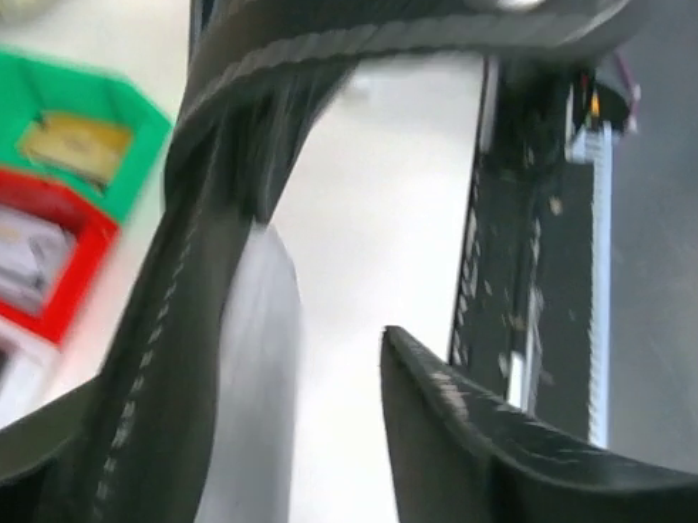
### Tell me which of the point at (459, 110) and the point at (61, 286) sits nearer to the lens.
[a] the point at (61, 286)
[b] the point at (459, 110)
a

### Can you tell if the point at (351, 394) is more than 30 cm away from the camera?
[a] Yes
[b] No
a

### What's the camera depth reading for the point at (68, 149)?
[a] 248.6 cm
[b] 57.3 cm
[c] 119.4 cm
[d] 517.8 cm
b

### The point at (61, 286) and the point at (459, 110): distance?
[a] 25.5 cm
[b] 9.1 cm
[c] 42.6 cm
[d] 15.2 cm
c

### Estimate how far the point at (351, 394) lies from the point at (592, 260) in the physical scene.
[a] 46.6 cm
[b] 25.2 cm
b

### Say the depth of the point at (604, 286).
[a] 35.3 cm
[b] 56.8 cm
b

